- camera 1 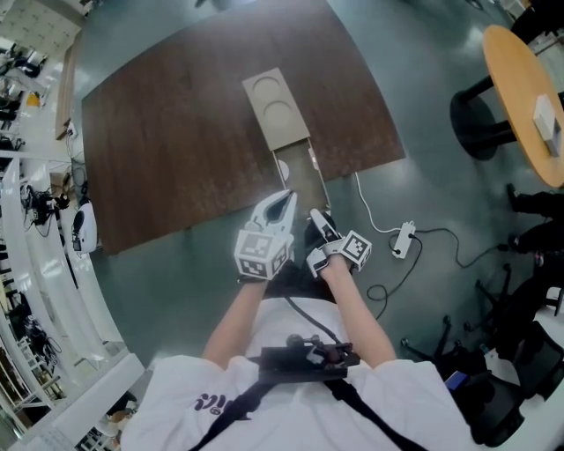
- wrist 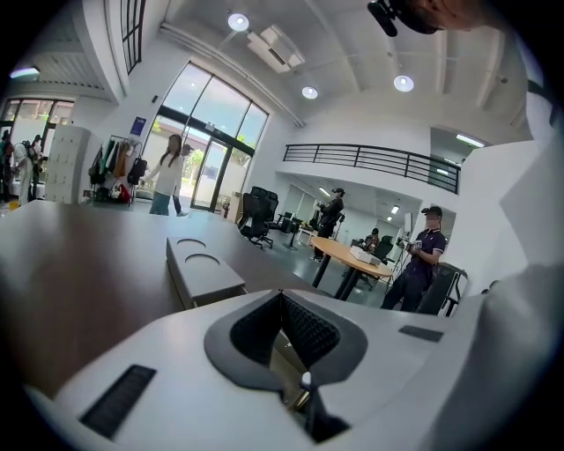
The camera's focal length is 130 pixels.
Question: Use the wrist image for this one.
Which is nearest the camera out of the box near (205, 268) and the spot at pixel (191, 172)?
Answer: The box near (205, 268) is nearer.

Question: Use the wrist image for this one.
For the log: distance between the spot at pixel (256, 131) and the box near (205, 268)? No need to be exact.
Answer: I'd say 575 cm.

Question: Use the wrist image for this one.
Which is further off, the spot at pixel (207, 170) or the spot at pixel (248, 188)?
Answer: It's the spot at pixel (248, 188).

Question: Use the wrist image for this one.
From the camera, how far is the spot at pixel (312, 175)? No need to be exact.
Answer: Approximately 450 cm.

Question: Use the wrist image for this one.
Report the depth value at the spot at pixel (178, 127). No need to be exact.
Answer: I'd say 276 cm.

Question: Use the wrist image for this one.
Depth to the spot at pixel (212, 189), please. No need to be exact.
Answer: It's 429 cm away.

